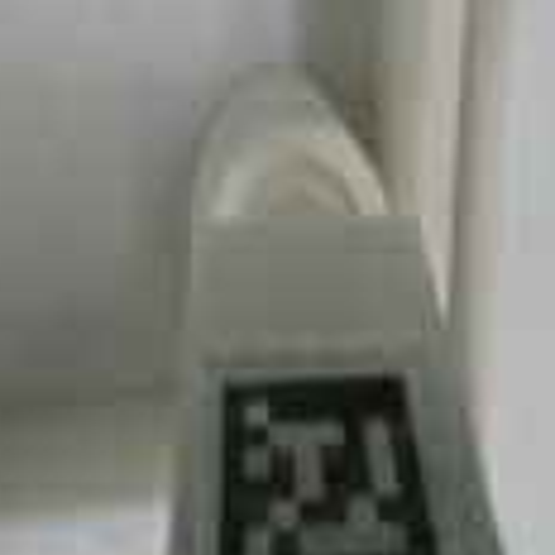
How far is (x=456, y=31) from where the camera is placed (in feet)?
0.397

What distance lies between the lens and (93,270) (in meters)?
0.139

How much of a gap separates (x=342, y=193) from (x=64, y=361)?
5.6 cm

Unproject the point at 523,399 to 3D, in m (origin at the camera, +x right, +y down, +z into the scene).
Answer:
(0.042, 0.012, 0.129)

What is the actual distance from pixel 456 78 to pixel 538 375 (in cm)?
3.2

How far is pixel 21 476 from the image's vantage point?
0.415 ft

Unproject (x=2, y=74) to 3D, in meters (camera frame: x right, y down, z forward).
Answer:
(-0.047, -0.020, 0.131)

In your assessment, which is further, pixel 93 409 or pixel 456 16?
pixel 93 409

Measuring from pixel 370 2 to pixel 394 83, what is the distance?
15 mm

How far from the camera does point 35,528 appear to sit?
119mm

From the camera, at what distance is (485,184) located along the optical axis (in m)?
0.122

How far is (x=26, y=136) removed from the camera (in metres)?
0.134

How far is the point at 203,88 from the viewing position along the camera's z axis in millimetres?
138

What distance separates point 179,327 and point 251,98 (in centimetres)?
2.9

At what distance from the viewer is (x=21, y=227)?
0.136m

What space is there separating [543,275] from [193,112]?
63mm

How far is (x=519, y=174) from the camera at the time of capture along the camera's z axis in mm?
122

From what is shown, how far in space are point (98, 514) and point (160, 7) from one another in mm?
51

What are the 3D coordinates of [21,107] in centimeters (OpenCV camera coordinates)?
(-4.4, -1.7, 13.3)
